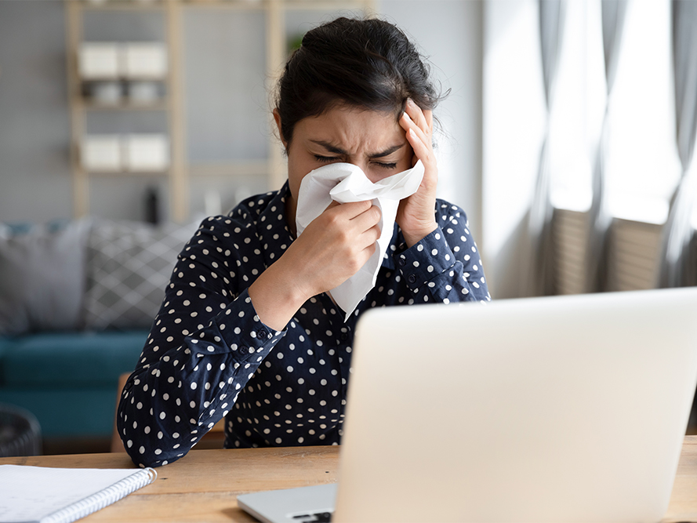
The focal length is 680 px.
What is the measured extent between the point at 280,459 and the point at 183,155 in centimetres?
409

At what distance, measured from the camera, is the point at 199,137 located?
16.2ft

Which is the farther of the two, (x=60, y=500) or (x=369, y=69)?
(x=369, y=69)

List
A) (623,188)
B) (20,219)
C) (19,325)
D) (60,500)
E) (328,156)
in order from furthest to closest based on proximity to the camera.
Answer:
1. (20,219)
2. (623,188)
3. (19,325)
4. (328,156)
5. (60,500)

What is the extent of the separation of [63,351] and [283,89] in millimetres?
2033

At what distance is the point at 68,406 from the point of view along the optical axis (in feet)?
8.81

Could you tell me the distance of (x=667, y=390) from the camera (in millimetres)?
608

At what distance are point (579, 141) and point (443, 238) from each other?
3672 millimetres

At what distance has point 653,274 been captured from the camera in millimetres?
2850

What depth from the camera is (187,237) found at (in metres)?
3.16

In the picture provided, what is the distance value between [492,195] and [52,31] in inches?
130

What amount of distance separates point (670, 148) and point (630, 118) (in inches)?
10.3

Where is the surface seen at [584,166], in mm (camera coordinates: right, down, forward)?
(1536, -618, 4439)

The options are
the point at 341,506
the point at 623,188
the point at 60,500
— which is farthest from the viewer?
the point at 623,188

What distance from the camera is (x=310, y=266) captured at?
0.91 meters

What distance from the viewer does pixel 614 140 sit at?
3.61m

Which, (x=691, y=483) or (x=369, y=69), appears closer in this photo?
(x=691, y=483)

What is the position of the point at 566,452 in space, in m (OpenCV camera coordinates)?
(0.19, 0.17, 0.59)

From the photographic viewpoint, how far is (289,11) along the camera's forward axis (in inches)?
192

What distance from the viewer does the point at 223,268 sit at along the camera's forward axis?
1.10 m

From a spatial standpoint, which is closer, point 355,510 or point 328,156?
point 355,510

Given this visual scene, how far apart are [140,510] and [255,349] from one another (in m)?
0.25

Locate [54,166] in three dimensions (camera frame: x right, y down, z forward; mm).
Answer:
(-2099, -677, 4799)
